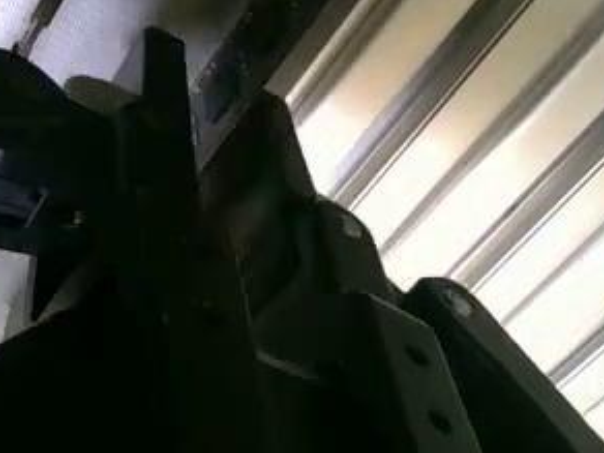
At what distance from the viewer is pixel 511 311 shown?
0.707 feet

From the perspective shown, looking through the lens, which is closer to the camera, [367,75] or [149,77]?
[149,77]

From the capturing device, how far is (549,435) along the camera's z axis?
0.330 ft

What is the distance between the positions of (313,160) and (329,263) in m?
0.073

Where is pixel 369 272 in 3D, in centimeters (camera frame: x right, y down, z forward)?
(0.9, 0.6, 11.6)

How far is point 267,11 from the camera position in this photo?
15.3cm

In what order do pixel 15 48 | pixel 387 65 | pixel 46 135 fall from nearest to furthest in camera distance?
1. pixel 46 135
2. pixel 15 48
3. pixel 387 65

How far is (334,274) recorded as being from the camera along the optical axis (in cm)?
11.1

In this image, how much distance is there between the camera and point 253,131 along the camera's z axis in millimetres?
140

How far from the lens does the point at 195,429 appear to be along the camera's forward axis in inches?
2.69

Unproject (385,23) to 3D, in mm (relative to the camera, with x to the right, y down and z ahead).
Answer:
(17, -41, 167)

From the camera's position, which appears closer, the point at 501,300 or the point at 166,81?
the point at 166,81

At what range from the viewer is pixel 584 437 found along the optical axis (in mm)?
103

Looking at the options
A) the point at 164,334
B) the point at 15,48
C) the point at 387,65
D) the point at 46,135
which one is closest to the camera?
the point at 164,334

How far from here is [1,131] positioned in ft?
0.306

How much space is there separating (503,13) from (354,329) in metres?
0.098

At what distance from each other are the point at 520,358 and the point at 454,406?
2.6 cm

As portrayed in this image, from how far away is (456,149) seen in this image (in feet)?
0.612

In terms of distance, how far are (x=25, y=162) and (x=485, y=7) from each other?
0.106m

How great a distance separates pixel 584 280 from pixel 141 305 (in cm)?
15.4

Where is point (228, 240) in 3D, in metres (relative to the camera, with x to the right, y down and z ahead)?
(-0.009, 0.002, 0.094)

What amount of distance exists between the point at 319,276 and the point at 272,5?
2.49 inches

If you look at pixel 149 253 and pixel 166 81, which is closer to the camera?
pixel 149 253
